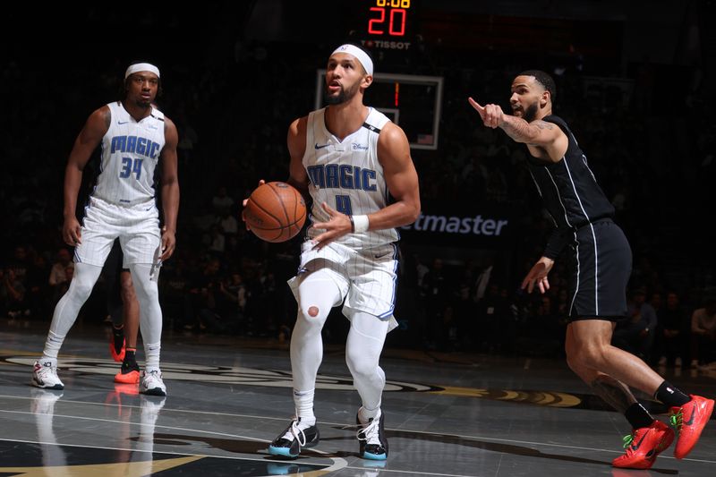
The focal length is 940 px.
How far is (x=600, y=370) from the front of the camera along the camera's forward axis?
463cm

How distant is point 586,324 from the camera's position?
4.57 m

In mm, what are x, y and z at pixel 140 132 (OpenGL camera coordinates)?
(-1441, 701, -6219)

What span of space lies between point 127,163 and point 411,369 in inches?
170

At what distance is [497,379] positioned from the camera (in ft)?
29.5

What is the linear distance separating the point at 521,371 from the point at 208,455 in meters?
6.56

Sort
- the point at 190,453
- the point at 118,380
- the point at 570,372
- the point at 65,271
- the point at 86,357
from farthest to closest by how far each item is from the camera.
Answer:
the point at 65,271 > the point at 570,372 > the point at 86,357 > the point at 118,380 > the point at 190,453

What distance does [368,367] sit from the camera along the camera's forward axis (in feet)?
14.1

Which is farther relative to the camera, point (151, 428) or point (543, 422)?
point (543, 422)

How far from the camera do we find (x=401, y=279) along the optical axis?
41.2 feet

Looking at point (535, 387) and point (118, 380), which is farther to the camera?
point (535, 387)

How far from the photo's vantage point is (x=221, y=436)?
4.60 m

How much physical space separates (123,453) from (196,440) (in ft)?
1.69

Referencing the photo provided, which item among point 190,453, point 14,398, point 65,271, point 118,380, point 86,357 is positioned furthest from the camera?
point 65,271

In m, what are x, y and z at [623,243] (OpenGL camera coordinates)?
(1.33, -0.03, -4.70)

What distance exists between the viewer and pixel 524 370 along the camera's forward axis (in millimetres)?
10453

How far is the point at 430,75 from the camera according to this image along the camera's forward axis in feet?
42.2

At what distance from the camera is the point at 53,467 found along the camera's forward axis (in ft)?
11.7

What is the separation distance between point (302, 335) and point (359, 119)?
106 centimetres

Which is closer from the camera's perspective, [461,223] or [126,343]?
[126,343]

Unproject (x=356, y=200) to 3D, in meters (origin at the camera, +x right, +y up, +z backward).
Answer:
(-0.01, 0.18, -4.48)

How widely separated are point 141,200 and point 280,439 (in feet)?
8.43

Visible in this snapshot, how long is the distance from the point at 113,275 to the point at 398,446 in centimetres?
294
